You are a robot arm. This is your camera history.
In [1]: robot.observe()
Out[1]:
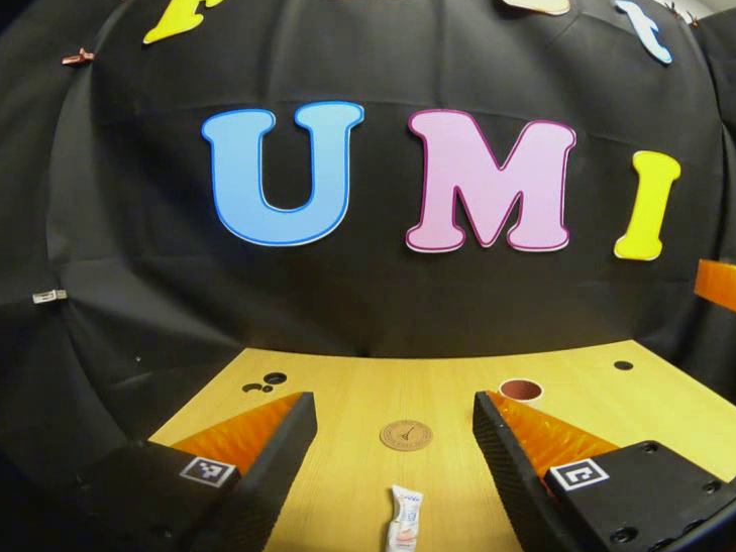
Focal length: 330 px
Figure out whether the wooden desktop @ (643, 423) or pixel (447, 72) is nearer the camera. The wooden desktop @ (643, 423) sits closer.
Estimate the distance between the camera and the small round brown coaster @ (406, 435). Approximately 478 mm.
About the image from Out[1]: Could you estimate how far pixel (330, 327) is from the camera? It's about 715 mm away.
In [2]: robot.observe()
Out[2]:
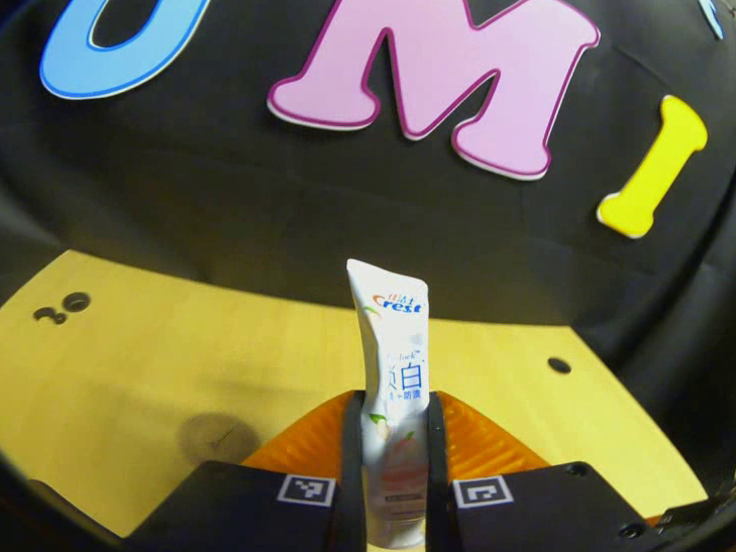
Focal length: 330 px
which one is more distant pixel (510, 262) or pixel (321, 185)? Pixel (510, 262) is more distant.
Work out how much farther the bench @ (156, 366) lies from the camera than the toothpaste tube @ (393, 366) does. Roughly 201 mm.
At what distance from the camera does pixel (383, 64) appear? I'd say 281 mm.
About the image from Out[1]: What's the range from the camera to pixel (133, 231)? Roughly 629 mm from the viewpoint.
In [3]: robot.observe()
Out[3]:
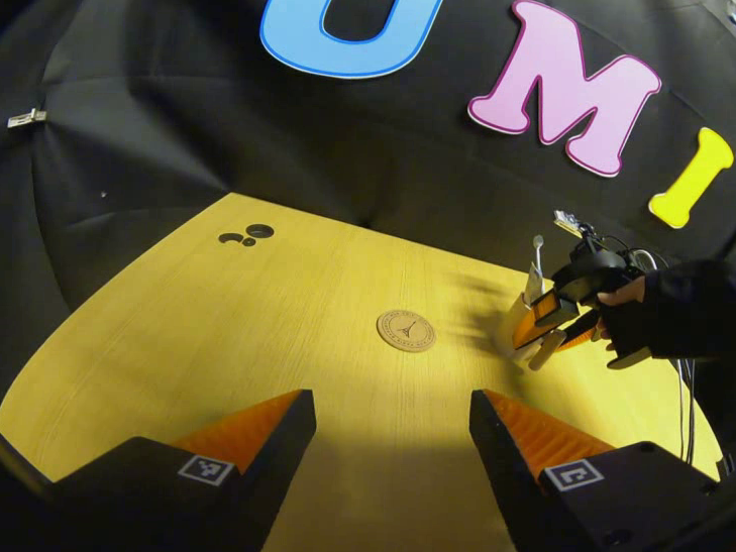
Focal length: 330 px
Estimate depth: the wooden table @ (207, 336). About 354 mm.
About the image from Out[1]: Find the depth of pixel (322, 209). Roughly 615 mm.
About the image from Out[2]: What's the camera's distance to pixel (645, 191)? About 385 mm from the camera.
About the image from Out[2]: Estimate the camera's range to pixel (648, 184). Depth: 376 mm.
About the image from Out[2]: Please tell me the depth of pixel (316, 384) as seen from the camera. 388 mm.
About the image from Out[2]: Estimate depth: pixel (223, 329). Around 431 mm.
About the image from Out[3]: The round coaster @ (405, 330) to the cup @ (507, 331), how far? That's roughly 159 mm.
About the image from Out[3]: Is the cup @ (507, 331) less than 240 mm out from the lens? no
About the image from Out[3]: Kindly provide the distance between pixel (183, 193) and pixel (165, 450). Straight line: 688 mm.
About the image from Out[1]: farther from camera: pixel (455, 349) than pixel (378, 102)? yes
